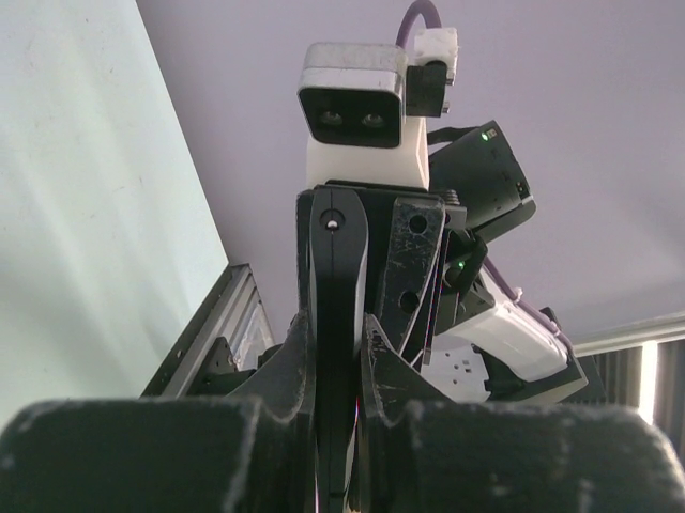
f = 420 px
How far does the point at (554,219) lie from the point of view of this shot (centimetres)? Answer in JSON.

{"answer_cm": 71.4}

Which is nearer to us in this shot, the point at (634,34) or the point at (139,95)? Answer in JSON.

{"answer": "point at (139,95)"}

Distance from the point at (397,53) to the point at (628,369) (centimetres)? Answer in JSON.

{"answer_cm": 394.6}

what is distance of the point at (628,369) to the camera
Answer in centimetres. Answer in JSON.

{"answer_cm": 328.5}

